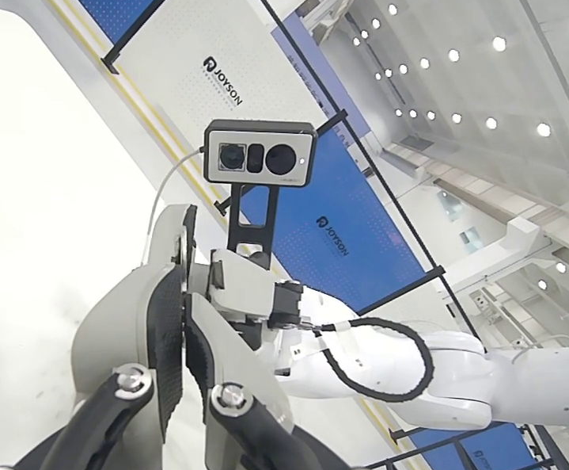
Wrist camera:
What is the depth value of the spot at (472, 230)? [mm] 6717mm
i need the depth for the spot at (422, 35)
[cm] 728.2cm
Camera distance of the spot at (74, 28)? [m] 2.692m
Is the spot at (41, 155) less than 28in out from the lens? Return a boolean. true
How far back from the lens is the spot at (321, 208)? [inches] 123.7in
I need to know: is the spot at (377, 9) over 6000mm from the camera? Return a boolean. true
